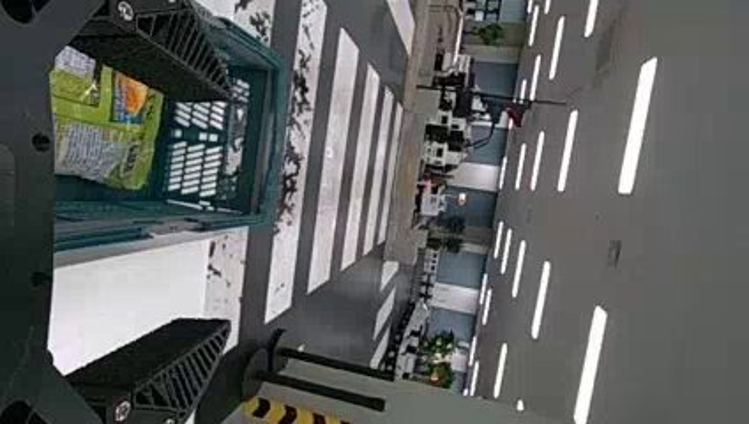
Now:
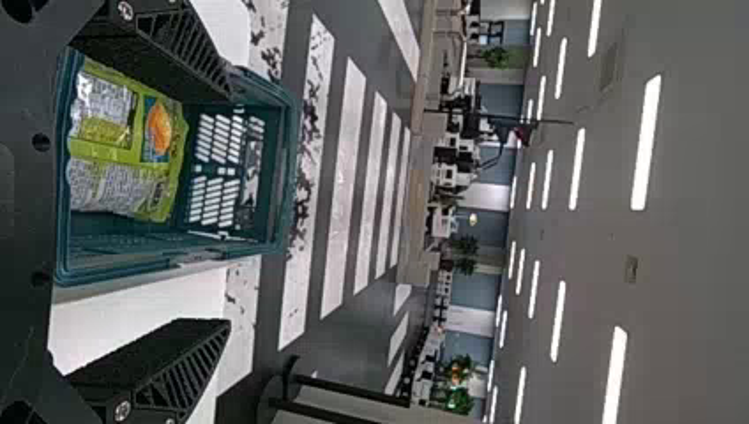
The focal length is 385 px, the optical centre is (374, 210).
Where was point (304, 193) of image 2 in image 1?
[293, 167]
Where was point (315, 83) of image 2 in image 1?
[306, 53]
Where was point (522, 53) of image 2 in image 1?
[517, 31]
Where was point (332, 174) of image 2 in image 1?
[322, 149]
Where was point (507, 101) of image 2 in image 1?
[501, 80]
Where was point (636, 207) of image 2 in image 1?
[624, 192]
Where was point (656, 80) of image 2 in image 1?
[651, 63]
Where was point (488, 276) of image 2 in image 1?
[474, 255]
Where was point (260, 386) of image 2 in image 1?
[246, 357]
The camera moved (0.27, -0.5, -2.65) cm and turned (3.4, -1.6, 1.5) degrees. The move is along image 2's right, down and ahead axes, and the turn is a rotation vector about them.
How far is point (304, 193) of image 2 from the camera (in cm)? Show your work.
Same point in image 1: (293, 167)
Lens distortion: small
Corrected for the turn = (293, 167) rotated by (-3.4, 1.6, -1.5) degrees = (304, 192)
Disparity in y = 192 - 193 = -1 px, too small to triangulate
Estimated depth ≈ 270.2 cm
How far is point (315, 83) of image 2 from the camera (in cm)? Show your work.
Same point in image 1: (306, 53)
Lens distortion: small
Corrected for the turn = (306, 53) rotated by (-3.4, 1.6, -1.5) degrees = (315, 81)
Disparity in y = 81 - 83 = -2 px, too small to triangulate
Estimated depth ≈ 264.0 cm
